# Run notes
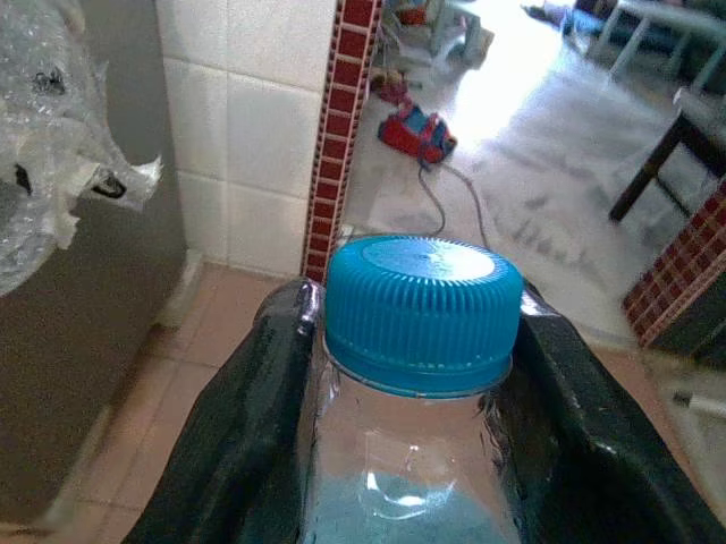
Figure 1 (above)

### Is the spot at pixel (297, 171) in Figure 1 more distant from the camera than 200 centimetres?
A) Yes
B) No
B)

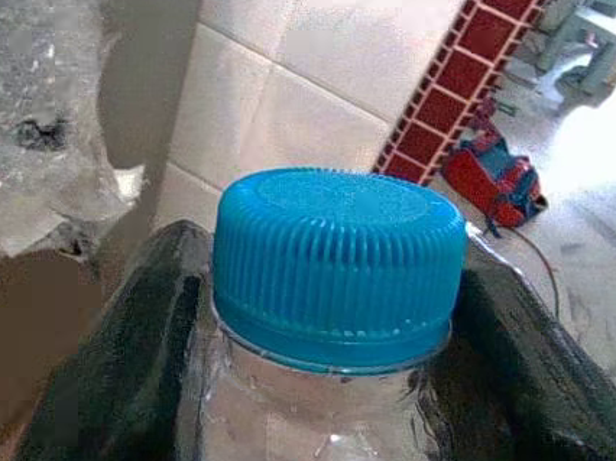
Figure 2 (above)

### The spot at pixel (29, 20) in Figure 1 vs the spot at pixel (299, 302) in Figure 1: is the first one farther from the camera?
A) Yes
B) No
A)

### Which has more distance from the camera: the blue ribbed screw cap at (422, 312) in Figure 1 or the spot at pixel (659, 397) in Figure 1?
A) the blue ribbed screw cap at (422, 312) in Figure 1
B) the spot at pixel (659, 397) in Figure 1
B)

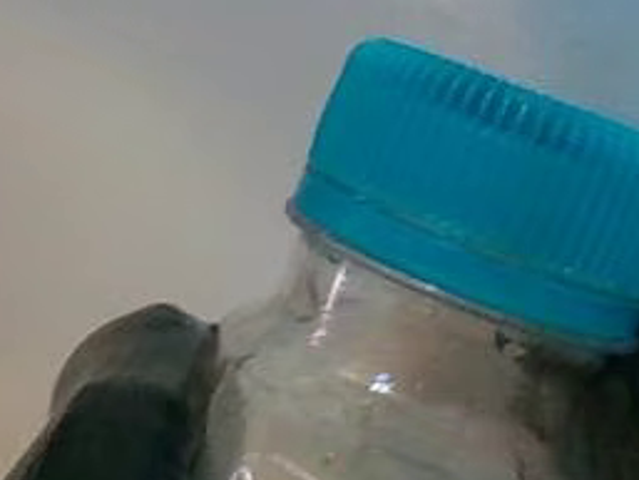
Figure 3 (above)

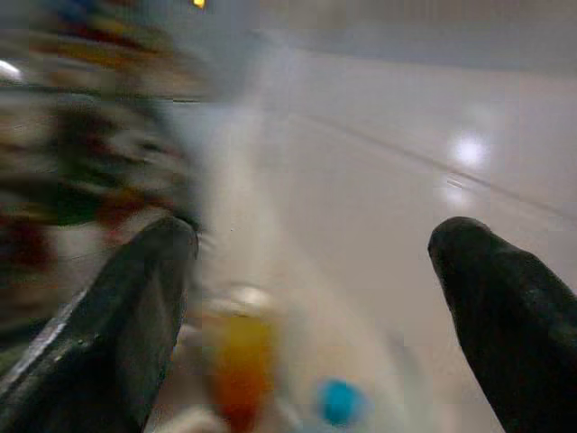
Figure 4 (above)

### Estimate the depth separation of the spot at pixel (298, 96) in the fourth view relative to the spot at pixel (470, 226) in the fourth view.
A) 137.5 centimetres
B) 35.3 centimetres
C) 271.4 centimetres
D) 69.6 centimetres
B)

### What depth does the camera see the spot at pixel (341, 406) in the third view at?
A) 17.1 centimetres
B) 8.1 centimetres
B)

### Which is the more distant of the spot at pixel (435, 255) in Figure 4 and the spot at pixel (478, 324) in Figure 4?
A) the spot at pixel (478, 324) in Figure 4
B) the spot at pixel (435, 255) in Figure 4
B)

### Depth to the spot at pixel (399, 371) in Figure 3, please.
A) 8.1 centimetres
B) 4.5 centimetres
A)

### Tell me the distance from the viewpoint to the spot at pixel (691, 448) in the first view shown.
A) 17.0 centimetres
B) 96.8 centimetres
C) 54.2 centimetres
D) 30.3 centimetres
B)

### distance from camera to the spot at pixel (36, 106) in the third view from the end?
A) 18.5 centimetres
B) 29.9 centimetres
B)

